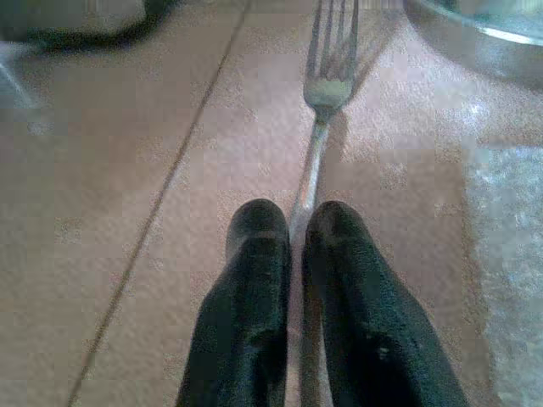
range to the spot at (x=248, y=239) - 7.8 cm
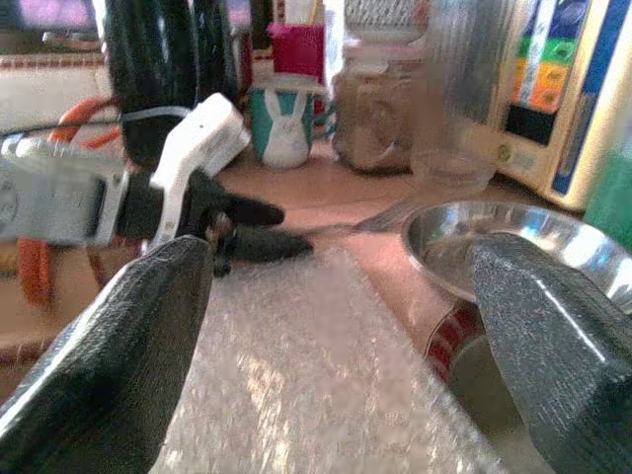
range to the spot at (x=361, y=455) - 16.5 cm
